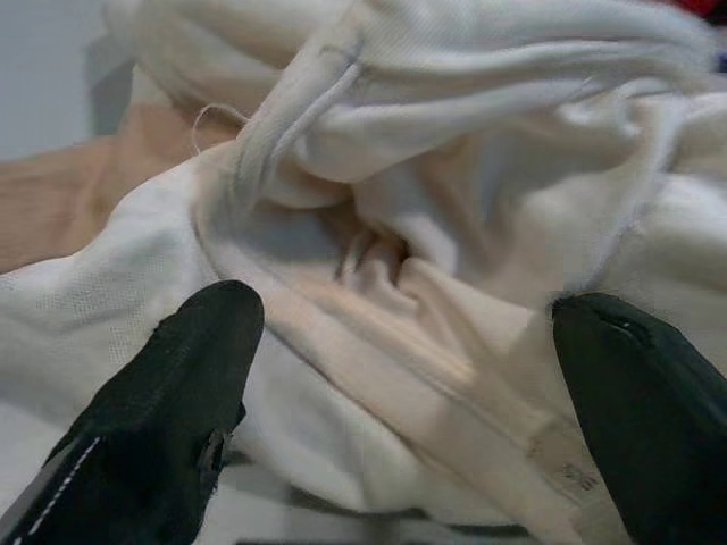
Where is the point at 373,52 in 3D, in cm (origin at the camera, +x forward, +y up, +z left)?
(8.5, 4.3, -0.2)

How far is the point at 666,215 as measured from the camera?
3.77 inches

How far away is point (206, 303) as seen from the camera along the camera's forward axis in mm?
84

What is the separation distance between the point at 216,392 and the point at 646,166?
99mm

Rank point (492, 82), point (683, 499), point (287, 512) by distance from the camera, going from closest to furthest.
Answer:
point (683, 499) → point (492, 82) → point (287, 512)

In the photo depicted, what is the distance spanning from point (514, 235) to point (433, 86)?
42 millimetres

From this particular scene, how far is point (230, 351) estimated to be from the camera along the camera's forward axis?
0.08 m

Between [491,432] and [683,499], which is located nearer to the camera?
[683,499]

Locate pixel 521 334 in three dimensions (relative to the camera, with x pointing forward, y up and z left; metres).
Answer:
(0.104, -0.013, -0.036)

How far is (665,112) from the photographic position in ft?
0.32

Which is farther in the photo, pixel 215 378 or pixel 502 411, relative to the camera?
pixel 502 411

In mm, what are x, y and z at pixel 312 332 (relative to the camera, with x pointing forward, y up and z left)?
(118, -14, 13)

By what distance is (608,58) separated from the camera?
0.09 metres

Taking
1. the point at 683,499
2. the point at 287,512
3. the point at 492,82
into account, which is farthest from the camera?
the point at 287,512

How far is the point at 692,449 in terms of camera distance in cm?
6.3

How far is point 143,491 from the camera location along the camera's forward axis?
0.06 metres

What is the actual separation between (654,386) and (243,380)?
7.3cm

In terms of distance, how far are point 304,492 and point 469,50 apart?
115 mm

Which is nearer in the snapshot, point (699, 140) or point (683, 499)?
point (683, 499)

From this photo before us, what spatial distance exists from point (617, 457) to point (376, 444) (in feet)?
0.18

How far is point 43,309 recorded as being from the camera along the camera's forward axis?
10.5cm

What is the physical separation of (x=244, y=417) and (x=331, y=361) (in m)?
0.03

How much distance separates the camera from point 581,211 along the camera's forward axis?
102mm
